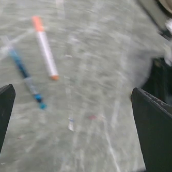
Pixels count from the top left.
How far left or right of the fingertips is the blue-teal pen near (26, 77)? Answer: I need to move sideways to line up with the blue-teal pen near (26, 77), and the move is 9.0 centimeters left.
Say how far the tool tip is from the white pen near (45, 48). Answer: Measured at the fingertips, my distance to the white pen near (45, 48) is 23.8 centimeters.
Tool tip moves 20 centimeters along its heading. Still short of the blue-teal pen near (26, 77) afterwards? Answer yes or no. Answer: no
